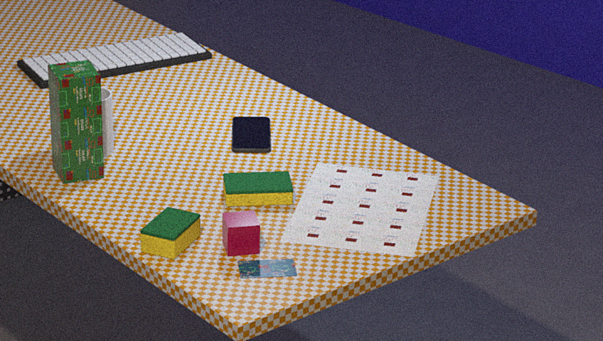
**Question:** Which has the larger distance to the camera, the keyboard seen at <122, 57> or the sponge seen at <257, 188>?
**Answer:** keyboard

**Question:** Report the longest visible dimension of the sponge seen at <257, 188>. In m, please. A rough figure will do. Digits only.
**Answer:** 0.1

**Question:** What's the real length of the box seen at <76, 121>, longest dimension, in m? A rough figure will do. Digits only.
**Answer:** 0.2

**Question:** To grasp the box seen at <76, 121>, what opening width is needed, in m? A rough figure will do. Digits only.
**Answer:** 0.1

